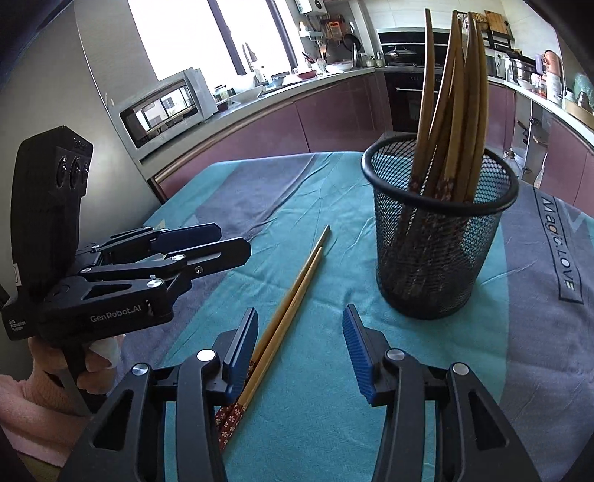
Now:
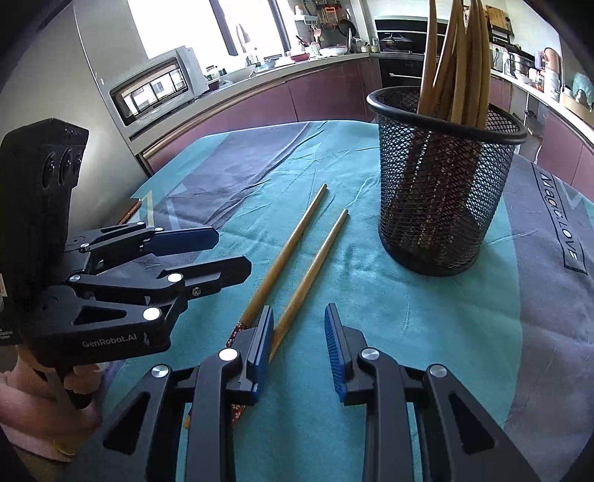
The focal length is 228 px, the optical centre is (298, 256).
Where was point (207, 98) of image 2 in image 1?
[217, 120]
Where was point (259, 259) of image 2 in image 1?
[266, 300]
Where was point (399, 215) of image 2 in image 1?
[391, 268]
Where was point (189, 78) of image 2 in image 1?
[198, 99]
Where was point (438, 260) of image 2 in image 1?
[429, 305]
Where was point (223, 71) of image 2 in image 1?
[231, 90]
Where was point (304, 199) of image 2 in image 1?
[308, 241]
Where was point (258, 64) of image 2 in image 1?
[266, 83]
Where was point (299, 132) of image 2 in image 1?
[305, 166]
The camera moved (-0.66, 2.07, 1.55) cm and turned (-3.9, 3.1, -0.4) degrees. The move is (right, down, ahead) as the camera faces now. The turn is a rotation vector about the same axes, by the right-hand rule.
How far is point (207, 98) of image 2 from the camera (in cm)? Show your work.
In image 1: (217, 120)
Lens distortion: too large to triangulate
Estimated depth ≈ 53.3 cm
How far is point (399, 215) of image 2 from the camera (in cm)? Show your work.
In image 1: (391, 268)
Lens distortion: too large to triangulate
Estimated depth ≈ 11.4 cm
